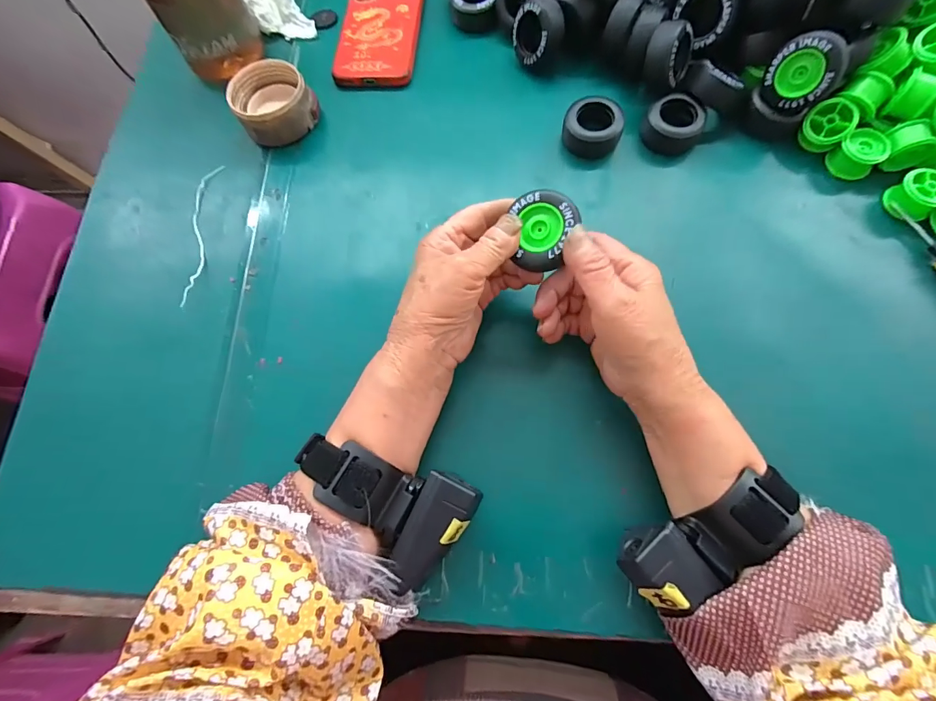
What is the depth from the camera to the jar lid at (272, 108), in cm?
37.4
